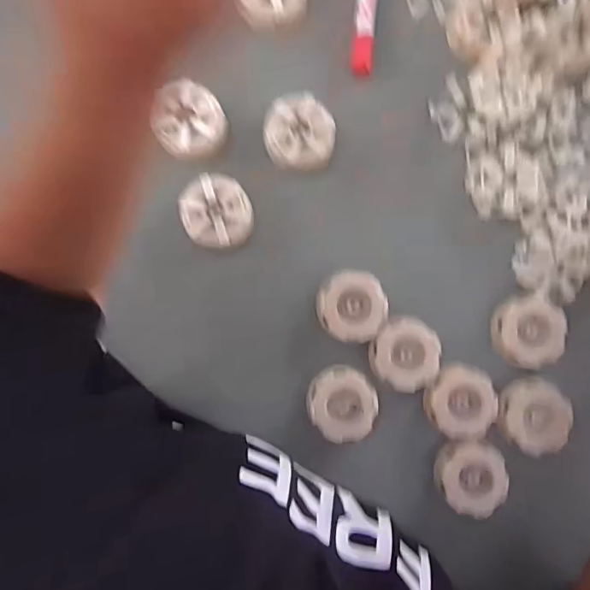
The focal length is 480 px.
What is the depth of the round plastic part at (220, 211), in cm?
45.0
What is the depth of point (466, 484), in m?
0.43
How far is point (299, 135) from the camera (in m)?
0.43
